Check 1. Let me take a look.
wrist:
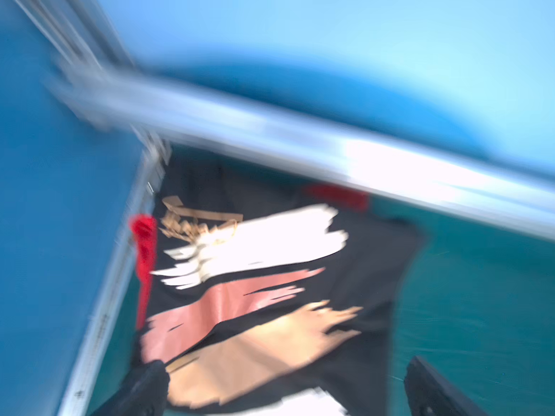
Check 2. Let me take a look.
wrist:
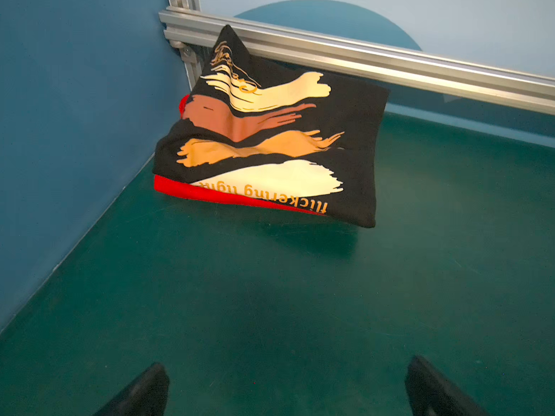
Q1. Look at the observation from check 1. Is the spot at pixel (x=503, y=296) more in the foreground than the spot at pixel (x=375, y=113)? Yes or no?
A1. no

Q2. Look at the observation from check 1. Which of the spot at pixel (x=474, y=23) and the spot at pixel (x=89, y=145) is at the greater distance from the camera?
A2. the spot at pixel (x=89, y=145)

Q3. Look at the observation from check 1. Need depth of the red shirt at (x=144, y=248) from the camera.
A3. roughly 22.7 centimetres

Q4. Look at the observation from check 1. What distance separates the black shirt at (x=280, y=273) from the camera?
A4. roughly 22.7 centimetres

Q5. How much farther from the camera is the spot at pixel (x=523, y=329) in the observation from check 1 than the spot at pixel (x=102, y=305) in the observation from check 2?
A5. 4.4 centimetres

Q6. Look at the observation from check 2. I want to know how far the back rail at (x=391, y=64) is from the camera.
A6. roughly 31.5 centimetres

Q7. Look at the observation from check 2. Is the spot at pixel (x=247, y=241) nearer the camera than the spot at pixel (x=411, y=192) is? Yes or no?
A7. yes

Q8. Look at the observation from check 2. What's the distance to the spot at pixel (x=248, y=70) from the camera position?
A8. roughly 31.5 centimetres

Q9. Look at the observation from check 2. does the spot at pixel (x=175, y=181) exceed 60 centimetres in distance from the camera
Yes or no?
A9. no

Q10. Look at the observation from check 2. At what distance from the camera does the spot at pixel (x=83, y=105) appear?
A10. roughly 27.6 centimetres

